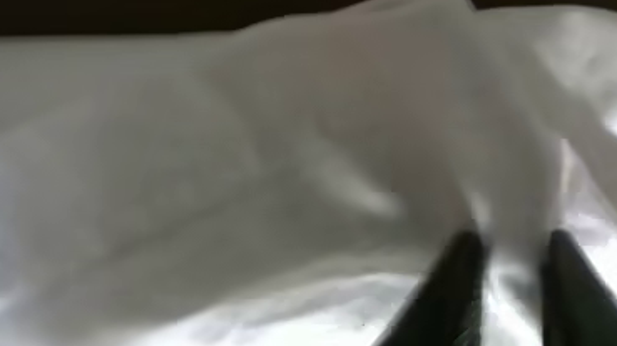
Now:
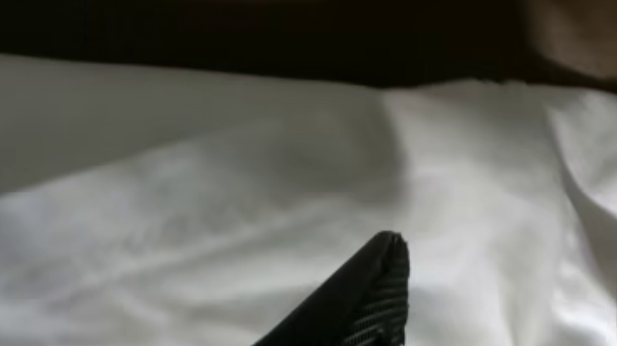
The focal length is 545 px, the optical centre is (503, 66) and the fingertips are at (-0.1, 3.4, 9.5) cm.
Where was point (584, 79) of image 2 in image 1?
out of view
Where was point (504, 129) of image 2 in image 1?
[451, 66]
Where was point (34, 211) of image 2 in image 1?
out of view
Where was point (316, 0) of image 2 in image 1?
out of view
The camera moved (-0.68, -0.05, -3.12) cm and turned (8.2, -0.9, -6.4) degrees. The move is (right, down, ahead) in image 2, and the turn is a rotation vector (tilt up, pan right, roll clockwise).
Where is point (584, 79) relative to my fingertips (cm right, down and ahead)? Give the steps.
In image 1: out of view, so can't triangulate
Depth by eye ≈ 13.5 cm
Right of the camera = (x − centre x) × depth ÷ focal length = (584 − 503) × 13.5 ÷ 545 = 2.0 cm
Down from the camera = (y − centre y) × depth ÷ focal length = (79 − 66) × 13.5 ÷ 545 = 0.3 cm
Offset = (right, down, depth) − fingertips = (2.0, 0.3, 13.5) − (-0.1, 3.4, 9.5) = (2.1, -3.1, 4.0) cm
Is that point where the fingertips would close? no
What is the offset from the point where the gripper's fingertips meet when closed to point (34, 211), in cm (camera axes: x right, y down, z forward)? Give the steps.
In image 1: out of view, so can't triangulate
Depth by eye ≈ 12.8 cm
Right of the camera ≈ -11.2 cm
Down from the camera ≈ 3.5 cm
Offset = (right, down, depth) − fingertips = (-11.2, 3.5, 12.8) − (-0.1, 3.4, 9.5) = (-11.1, 0.1, 3.3) cm
Is that point where the fingertips would close? no
